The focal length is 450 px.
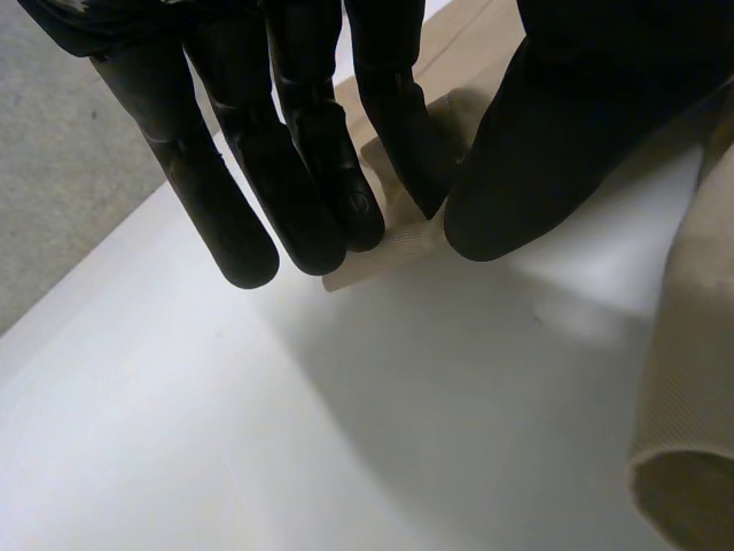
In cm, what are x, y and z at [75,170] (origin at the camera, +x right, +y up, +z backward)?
(-33.0, 12.3, -50.3)

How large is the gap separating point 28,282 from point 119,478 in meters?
0.376

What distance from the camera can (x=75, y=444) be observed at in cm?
30.1

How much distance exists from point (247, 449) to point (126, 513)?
8.2 cm

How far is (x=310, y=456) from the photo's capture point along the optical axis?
19.7 centimetres

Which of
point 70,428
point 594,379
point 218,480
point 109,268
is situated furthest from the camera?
point 109,268

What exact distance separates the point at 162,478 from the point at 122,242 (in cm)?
32.3

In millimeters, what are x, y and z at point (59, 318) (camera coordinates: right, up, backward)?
(-313, -40, -452)

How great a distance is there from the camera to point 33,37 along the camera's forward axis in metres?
0.449

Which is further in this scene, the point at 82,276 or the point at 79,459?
the point at 82,276

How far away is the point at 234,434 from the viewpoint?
0.752 feet

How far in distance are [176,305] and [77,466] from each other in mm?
120

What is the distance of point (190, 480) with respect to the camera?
22.7cm

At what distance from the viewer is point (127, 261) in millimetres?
438

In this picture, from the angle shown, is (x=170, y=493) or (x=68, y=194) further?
(x=68, y=194)

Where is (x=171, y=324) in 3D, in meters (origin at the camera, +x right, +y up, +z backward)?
(-0.142, -0.032, -0.323)

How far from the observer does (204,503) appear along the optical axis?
8.41 inches

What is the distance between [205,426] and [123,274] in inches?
9.66

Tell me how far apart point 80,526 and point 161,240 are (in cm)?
24.7

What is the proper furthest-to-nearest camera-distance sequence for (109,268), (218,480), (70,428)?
(109,268), (70,428), (218,480)

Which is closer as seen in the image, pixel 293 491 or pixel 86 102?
pixel 293 491

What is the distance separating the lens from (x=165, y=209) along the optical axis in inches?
18.50

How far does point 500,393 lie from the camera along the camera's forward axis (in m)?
0.167
